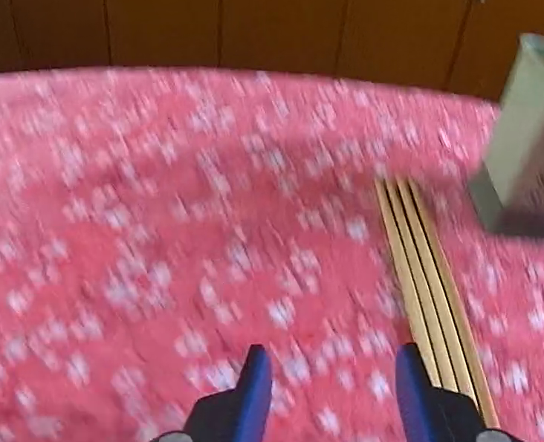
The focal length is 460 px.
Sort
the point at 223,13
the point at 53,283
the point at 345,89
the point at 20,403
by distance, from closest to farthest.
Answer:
1. the point at 20,403
2. the point at 53,283
3. the point at 345,89
4. the point at 223,13

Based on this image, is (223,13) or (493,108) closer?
(493,108)

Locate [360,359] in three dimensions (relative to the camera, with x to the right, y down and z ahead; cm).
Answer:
(3.7, 5.8, 18.5)

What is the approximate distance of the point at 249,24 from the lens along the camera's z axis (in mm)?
1319

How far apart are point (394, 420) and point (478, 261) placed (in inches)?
4.17

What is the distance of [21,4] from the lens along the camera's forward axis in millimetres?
1266

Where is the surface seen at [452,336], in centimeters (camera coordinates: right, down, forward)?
(8.0, 5.1, 18.8)

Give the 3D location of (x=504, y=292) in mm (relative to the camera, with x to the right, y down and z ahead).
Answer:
(120, 36, 212)

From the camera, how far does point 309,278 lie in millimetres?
215

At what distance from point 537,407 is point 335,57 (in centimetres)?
136.2

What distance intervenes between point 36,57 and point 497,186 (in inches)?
64.06

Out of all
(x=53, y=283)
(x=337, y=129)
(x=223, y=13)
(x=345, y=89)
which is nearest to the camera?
(x=53, y=283)

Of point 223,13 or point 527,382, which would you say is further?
point 223,13

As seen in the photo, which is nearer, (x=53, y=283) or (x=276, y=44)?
(x=53, y=283)

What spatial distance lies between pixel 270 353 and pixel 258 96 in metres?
0.21

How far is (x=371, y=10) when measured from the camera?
4.119 feet

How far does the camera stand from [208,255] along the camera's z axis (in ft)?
0.73

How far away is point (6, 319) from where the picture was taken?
0.19m

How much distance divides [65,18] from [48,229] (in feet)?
4.59

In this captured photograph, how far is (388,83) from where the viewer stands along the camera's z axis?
1429 mm

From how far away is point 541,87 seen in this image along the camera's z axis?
0.623 feet

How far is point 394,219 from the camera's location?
0.25 meters
